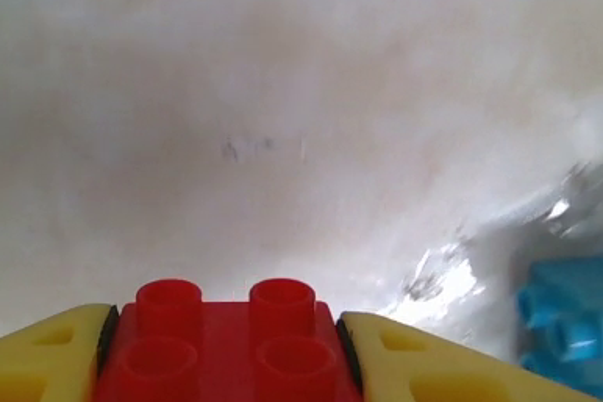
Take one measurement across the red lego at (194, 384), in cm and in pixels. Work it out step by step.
Actual size ≈ 2.9 cm
Edges: (97, 384), (353, 384)
Apparent size = 353 − 97 = 256 px
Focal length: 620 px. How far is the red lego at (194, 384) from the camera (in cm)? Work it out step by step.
Distance = focal length × actual size / apparent size = 620 × 2.9 / 256 = 7.0 cm
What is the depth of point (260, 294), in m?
0.088
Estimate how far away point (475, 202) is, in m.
0.145
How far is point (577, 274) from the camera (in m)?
0.134
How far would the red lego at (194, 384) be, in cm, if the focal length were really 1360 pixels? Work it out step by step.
Distance = focal length × actual size / apparent size = 1360 × 2.9 / 256 = 15.4 cm
